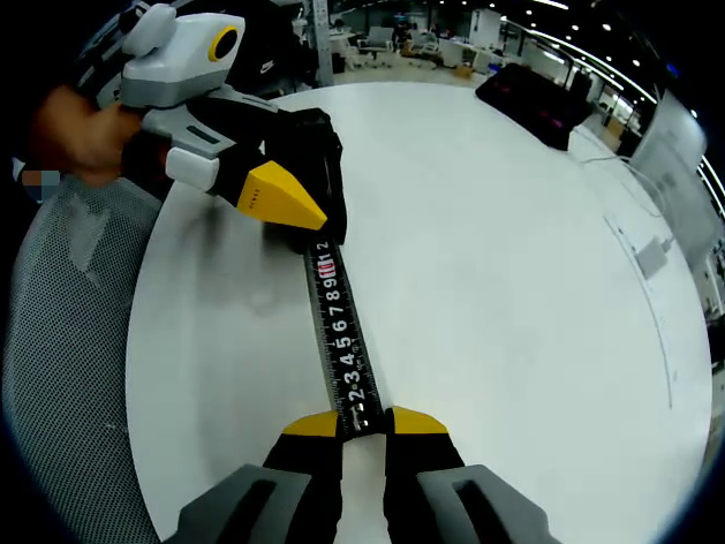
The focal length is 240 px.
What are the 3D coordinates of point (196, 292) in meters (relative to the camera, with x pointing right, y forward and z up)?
(-0.130, 0.160, -0.014)

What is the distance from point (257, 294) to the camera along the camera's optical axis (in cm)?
15.6

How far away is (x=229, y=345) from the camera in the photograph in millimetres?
138

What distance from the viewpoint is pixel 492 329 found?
13.8 cm

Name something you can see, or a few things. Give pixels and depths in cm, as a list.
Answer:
- short exposed blade (337,330): 12.1 cm

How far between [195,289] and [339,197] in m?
0.13

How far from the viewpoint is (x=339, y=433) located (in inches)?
3.25

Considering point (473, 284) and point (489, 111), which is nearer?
point (473, 284)

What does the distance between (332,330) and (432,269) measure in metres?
0.08

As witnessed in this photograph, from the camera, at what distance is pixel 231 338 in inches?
5.54

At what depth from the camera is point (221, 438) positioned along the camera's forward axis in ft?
0.35

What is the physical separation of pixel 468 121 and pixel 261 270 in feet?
1.08

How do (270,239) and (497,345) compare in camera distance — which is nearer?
(497,345)

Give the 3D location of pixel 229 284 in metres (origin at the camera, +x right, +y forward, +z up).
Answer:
(-0.098, 0.161, -0.008)

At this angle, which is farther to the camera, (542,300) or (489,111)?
(489,111)

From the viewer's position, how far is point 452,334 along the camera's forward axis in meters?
0.14

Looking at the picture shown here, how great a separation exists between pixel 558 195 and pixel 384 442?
0.30m

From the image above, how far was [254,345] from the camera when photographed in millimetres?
138
